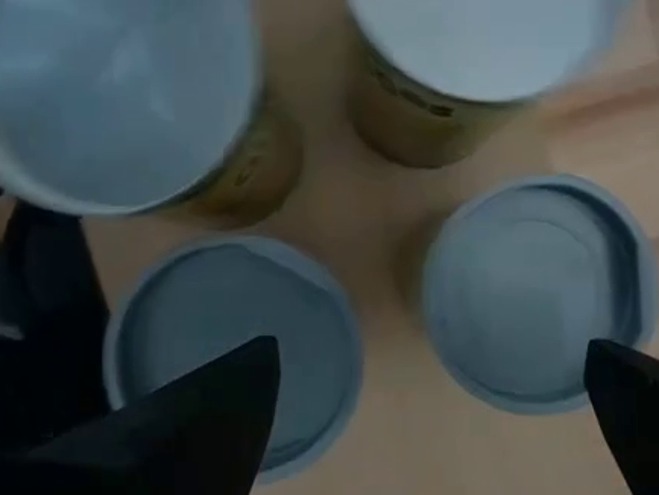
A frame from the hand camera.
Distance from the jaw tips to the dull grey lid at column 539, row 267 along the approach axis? For the fingertips to be even with the dull grey lid at column 539, row 267, the arm must advance 1.4 inches.
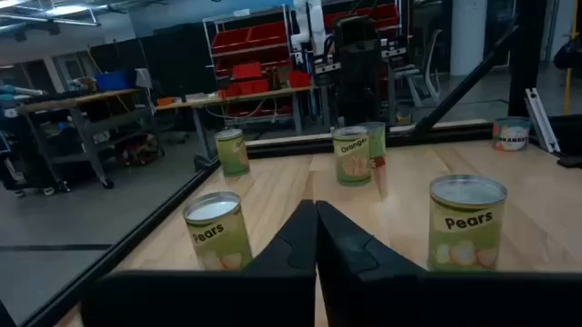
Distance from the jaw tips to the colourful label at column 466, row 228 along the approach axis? For the fingertips to be even with the colourful label at column 466, row 228, the arm must advance 5.6 inches.
